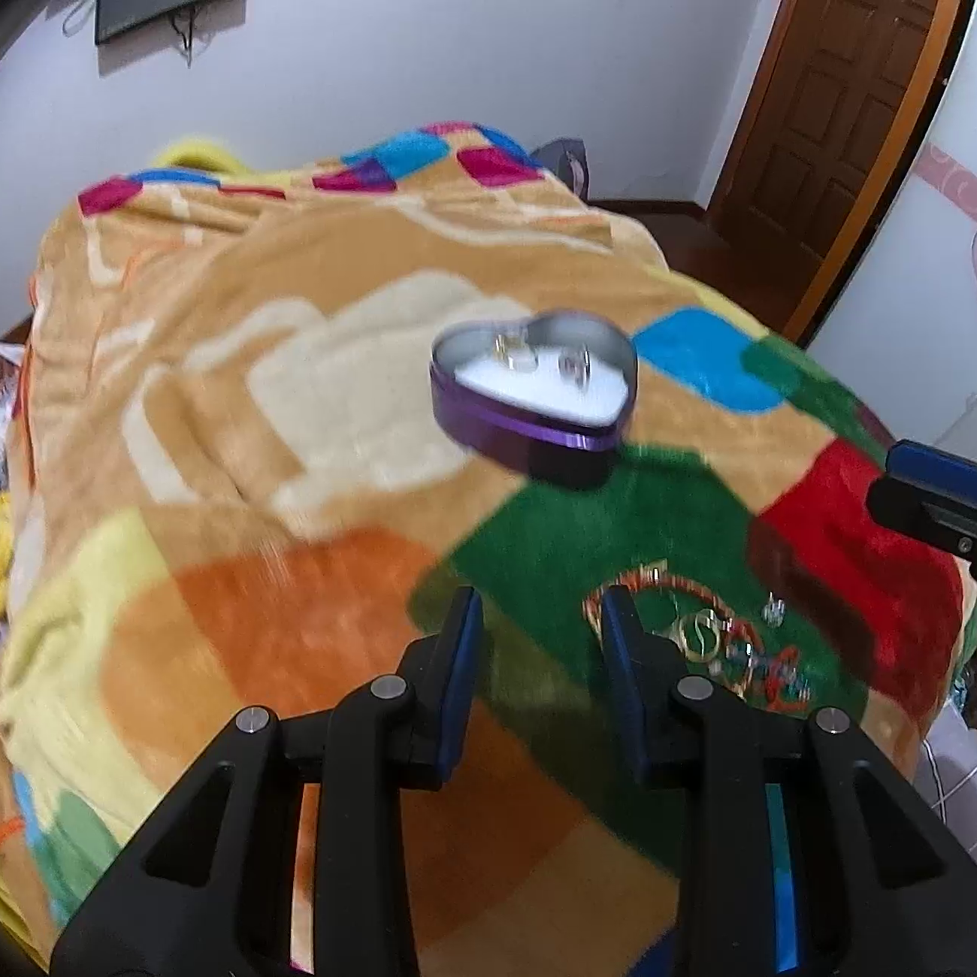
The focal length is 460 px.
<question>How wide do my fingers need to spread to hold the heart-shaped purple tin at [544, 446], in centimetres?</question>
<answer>9.0</answer>
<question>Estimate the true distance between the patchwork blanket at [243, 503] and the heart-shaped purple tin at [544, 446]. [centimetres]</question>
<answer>12.6</answer>
